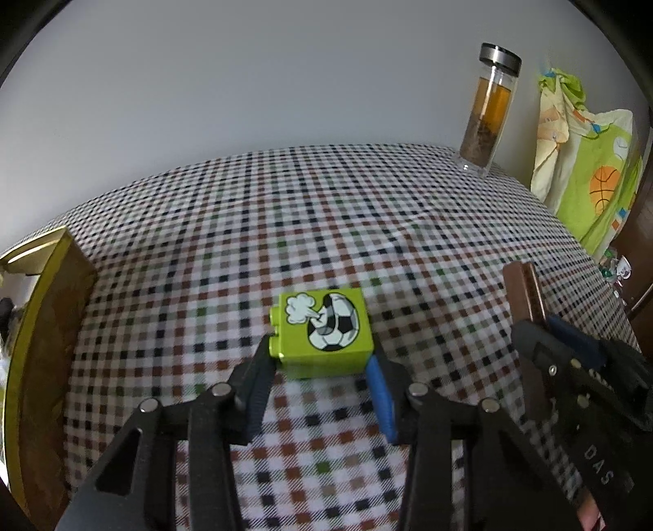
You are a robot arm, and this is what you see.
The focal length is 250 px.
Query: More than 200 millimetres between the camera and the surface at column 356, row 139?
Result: yep
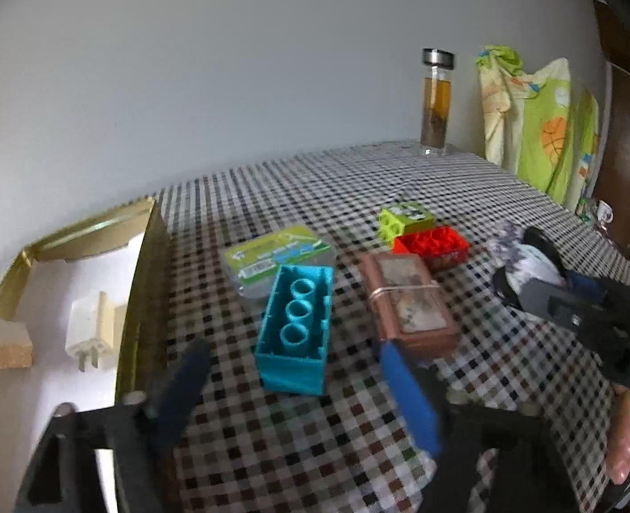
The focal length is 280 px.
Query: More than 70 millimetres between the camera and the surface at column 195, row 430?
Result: yep
